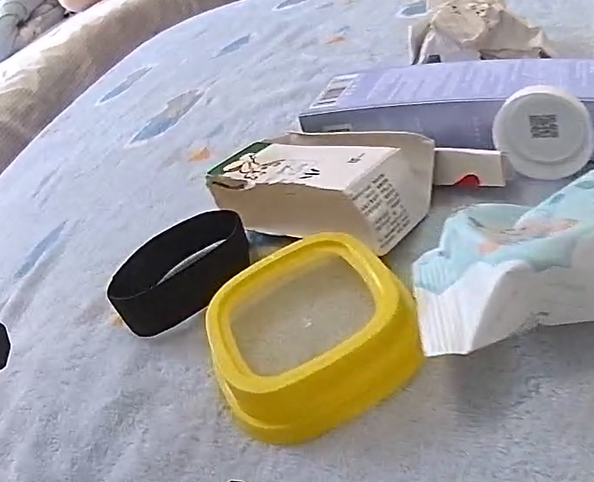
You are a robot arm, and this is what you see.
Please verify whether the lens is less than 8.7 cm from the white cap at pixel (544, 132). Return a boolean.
false
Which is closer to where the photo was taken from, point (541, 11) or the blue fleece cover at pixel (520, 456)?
Closer: the blue fleece cover at pixel (520, 456)
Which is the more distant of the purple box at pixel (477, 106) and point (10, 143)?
Point (10, 143) sits farther back.
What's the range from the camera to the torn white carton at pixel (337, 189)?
The depth is 18.5 cm.
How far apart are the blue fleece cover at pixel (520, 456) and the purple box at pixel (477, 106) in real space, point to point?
Approximately 14.4 cm.
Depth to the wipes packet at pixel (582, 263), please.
12.2 cm, roughly.
